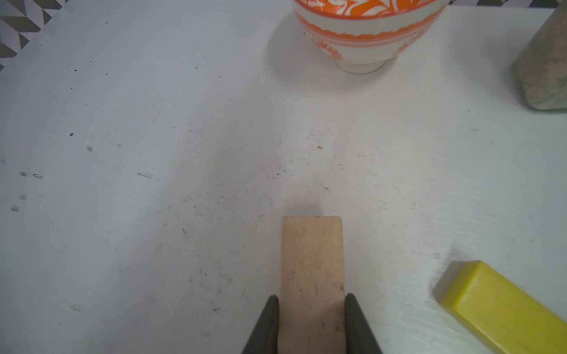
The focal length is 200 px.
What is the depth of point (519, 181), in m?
0.125
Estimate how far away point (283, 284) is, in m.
0.087
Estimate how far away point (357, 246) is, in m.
0.126
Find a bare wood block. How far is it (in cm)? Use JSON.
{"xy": [311, 278], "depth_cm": 8.8}
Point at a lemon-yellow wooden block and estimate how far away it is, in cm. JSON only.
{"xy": [499, 312], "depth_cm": 9.7}
